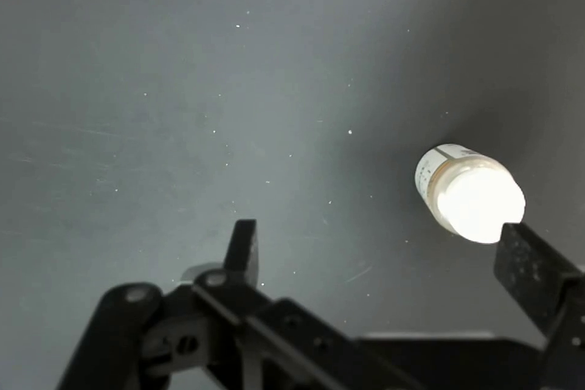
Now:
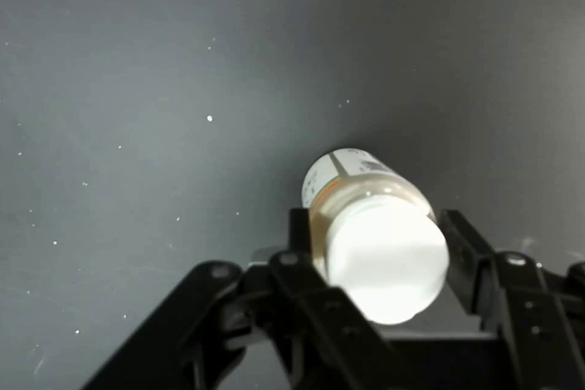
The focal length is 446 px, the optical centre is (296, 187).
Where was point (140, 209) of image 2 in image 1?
[303, 196]
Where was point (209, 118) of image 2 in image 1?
[348, 130]
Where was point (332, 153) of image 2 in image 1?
[436, 148]
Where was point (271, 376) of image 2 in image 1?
[398, 313]
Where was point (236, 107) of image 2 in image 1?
[367, 122]
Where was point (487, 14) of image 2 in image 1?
[544, 40]
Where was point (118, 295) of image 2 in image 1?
[289, 256]
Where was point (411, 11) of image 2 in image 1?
[487, 45]
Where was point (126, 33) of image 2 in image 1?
[293, 80]
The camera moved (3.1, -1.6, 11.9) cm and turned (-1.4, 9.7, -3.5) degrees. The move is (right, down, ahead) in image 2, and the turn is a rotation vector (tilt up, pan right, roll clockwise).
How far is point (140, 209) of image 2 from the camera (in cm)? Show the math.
Match in image 1: (303, 196)
Lens distortion: small
Corrected for the turn = (303, 196) rotated by (1.4, -9.7, 3.5) degrees = (227, 183)
Parallax in x = 227 - 140 = 87 px
Pixels from centre = 227 - 296 = -69 px
Depth = (focal length * move right - pixels from centre * move ahead) / parallax = (446 * 3.1 - (-69) * 11.9) / 87 = (1382.6 - (-821.1)) / 87 = 2203.7 / 87 = 25.3 cm
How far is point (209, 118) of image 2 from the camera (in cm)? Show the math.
Match in image 1: (348, 130)
Lens distortion: small
Corrected for the turn = (348, 130) rotated by (1.4, -9.7, 3.5) degrees = (276, 120)
Parallax in x = 276 - 209 = 67 px
Pixels from centre = 276 - 296 = -20 px
Depth = (focal length * move right - pixels from centre * move ahead) / parallax = (446 * 3.1 - (-20) * 11.9) / 67 = (1382.6 - (-238)) / 67 = 1620.6 / 67 = 24.2 cm
